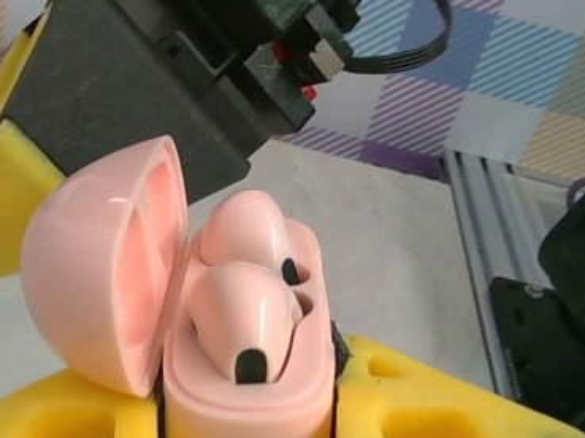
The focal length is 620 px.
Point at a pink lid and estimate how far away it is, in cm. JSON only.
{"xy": [103, 243], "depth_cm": 6.5}
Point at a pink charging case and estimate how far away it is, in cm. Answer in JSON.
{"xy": [111, 273], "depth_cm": 6.4}
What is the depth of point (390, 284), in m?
0.51
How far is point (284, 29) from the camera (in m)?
0.14
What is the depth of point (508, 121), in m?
0.69
